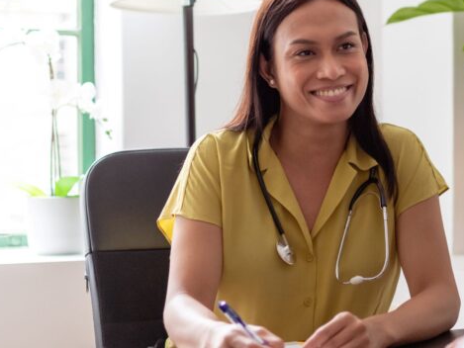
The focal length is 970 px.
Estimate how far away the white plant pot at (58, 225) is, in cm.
299.2
